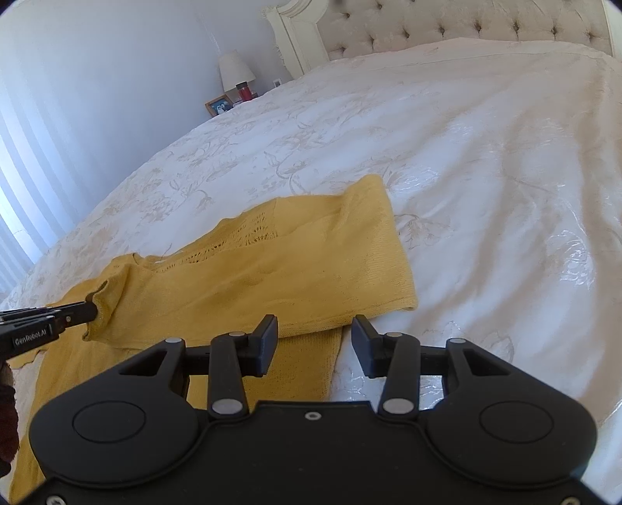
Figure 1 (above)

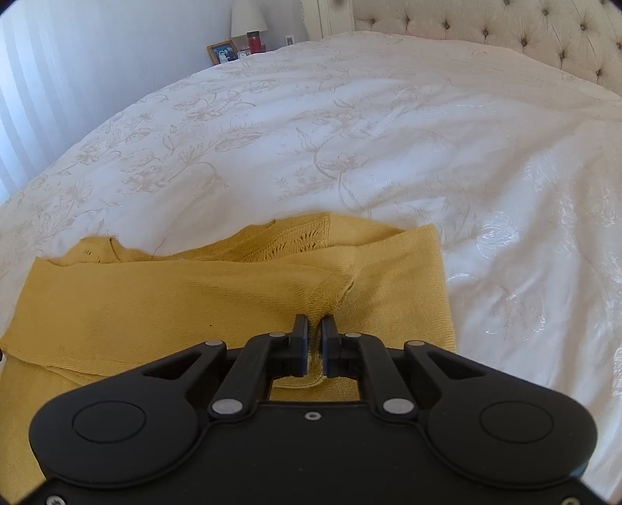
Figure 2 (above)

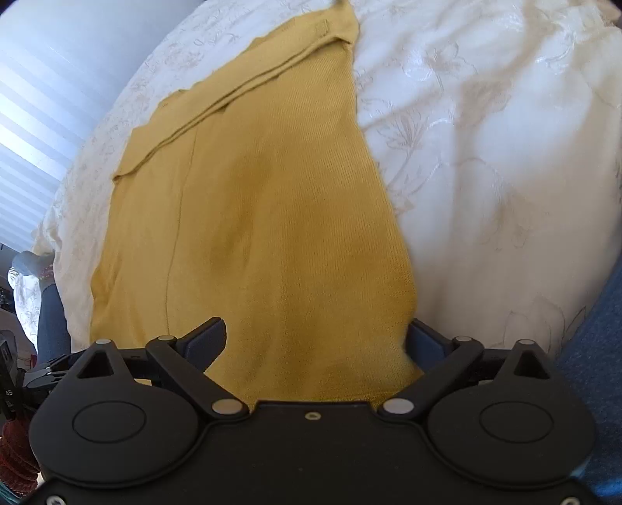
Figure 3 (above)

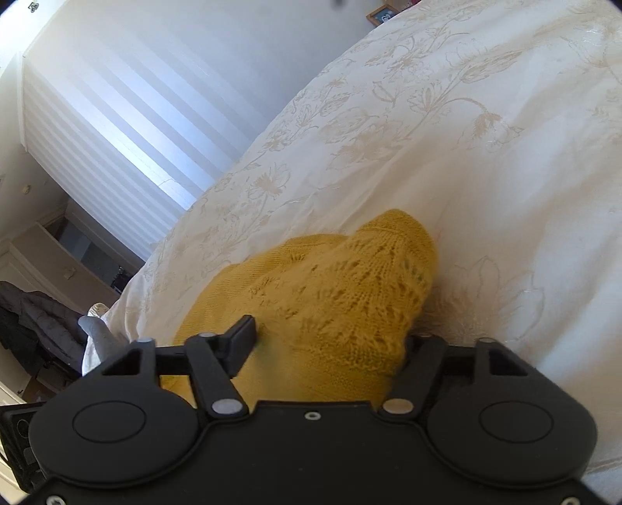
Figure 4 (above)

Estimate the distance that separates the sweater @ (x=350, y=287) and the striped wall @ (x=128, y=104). approx. 1.46m
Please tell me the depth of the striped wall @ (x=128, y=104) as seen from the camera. approx. 1.02m
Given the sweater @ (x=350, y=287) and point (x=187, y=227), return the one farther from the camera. point (x=187, y=227)
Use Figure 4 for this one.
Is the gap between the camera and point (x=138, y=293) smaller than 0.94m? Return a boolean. true
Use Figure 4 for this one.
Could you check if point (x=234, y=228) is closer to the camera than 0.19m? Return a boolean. false
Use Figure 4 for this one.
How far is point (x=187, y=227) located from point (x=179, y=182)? approx. 0.82m
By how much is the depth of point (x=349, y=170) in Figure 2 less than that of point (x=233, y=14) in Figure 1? 0.97m
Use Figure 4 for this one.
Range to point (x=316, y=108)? approx. 0.46m
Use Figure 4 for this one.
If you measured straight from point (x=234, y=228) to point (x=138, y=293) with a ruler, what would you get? approx. 0.40m
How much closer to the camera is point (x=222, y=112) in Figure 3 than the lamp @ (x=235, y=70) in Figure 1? 1.12m
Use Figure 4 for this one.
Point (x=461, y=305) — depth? approx. 0.12m
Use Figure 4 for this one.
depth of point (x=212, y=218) approx. 0.51m
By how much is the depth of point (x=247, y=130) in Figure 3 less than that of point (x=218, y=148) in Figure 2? 0.11m
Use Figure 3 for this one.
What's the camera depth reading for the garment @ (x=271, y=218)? approx. 0.20m
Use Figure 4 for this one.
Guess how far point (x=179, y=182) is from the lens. approx. 1.25m
